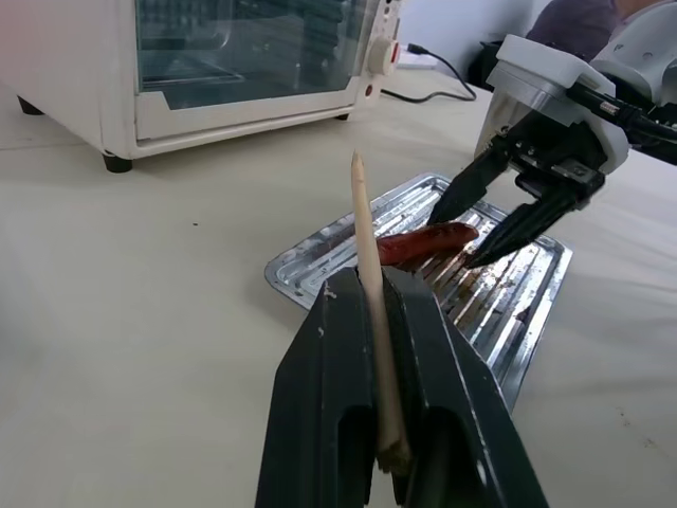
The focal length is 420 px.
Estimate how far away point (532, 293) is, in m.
0.28
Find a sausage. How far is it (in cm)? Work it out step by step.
Pixel: (436, 238)
Opposite edges: (425, 227), (430, 254)
Span in the image = √((430 - 425)² + (254 - 227)²) = 27 px
Real span ≈ 1.9 cm
Depth = focal length · real span / span in the image = 420 · 1.9 / 27 = 29.6 cm
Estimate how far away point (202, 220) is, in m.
0.28
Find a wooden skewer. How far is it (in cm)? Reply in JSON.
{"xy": [394, 452], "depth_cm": 6.2}
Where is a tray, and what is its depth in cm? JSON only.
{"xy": [499, 302], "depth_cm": 26.2}
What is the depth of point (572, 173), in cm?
24.1
